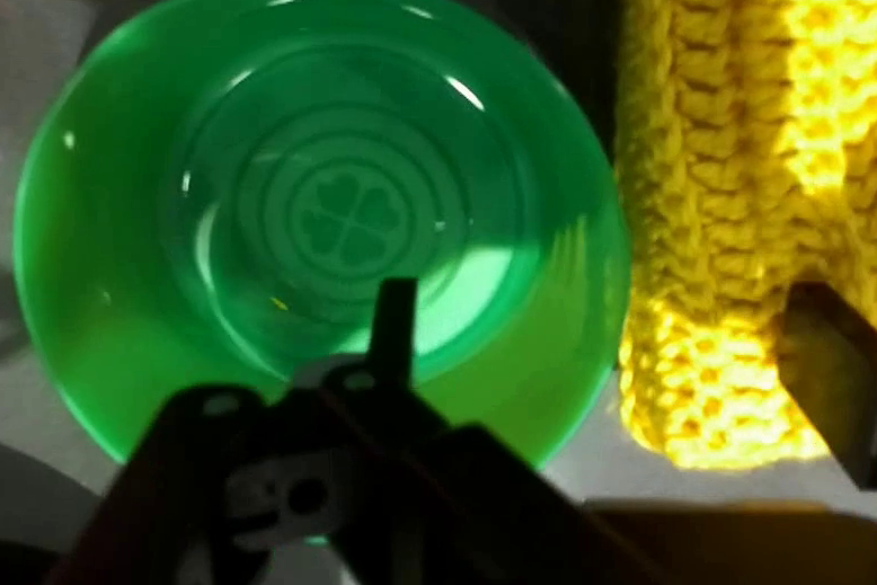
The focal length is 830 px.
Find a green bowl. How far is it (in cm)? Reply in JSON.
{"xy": [320, 122], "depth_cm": 19.2}
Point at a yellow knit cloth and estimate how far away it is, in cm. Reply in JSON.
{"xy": [840, 78], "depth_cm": 15.0}
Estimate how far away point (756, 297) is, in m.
0.163
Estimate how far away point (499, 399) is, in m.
0.191
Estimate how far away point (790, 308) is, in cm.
16.1
